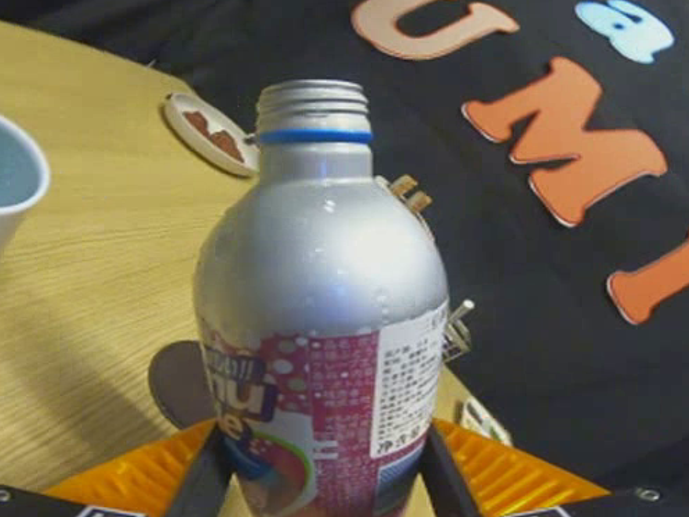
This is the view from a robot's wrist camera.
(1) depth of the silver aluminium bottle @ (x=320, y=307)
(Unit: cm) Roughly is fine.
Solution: 9
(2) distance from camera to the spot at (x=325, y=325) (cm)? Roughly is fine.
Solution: 10
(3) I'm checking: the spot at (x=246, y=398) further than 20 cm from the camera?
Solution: no
